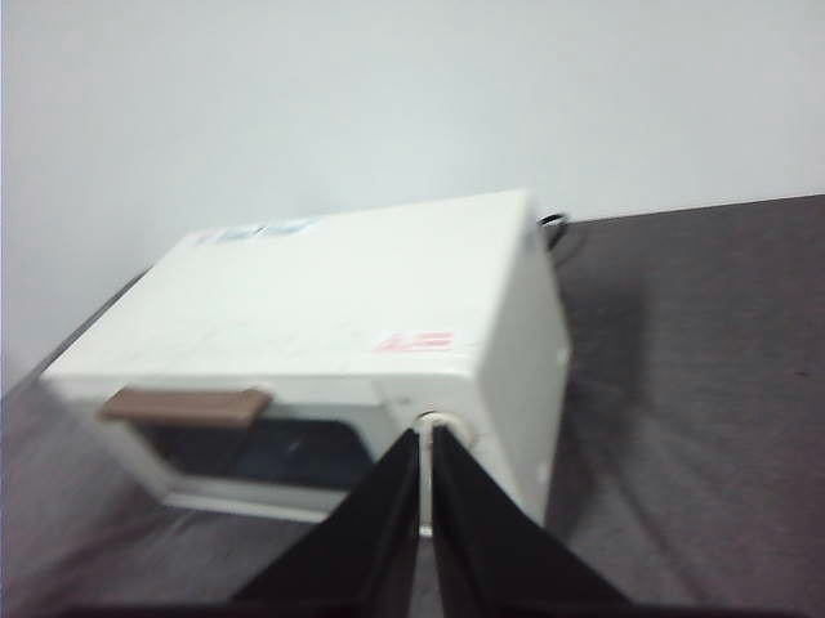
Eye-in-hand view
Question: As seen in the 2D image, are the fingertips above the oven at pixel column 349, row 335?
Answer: No.

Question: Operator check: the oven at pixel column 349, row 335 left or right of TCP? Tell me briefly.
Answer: From what I can see, left.

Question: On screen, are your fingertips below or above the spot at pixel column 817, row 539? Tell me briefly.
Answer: In the shot, the fingertips are above the spot at pixel column 817, row 539.

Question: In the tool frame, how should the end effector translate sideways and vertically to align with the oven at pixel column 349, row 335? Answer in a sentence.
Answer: Shift 47 mm to the left and 77 mm down.

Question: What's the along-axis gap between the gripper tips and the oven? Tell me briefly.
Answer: The oven: 231 mm.

